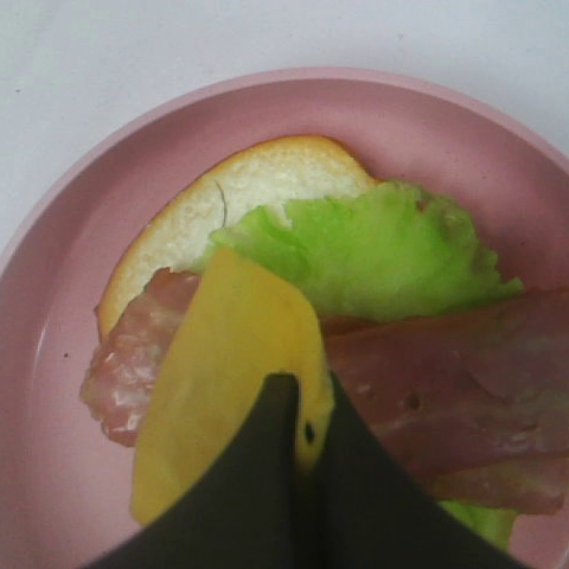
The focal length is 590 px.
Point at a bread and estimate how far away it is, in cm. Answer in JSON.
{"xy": [307, 166], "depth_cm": 17.3}
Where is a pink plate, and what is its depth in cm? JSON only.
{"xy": [42, 483], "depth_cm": 18.8}
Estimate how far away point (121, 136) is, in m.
0.17
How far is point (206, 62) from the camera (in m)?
0.20
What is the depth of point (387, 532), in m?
0.07
